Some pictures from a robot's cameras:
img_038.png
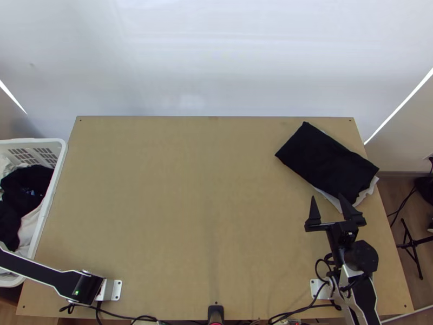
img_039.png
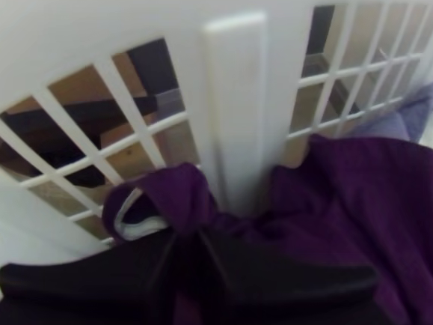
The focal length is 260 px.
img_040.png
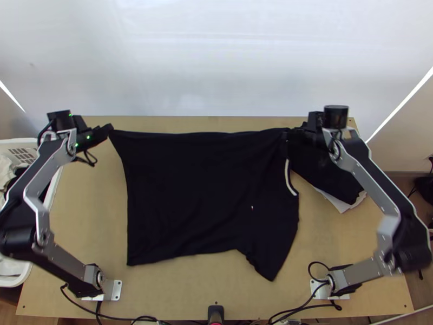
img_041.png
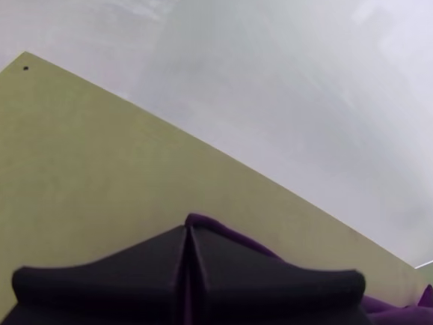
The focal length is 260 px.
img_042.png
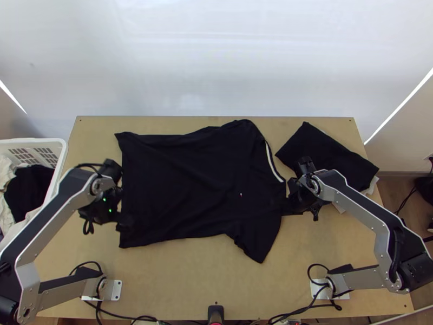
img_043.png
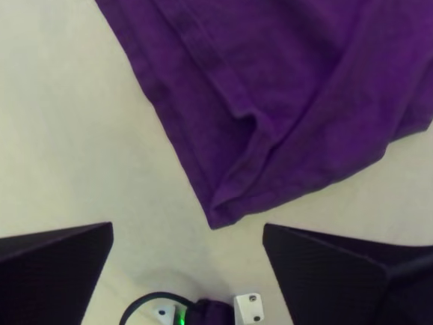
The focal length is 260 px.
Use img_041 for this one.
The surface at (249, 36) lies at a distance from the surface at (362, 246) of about 42.3 centimetres.
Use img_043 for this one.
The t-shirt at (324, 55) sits 16.1 centimetres from the camera.
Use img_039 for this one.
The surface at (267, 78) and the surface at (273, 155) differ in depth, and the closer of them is the surface at (267, 78).
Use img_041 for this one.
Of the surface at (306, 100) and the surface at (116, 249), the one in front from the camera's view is the surface at (116, 249).
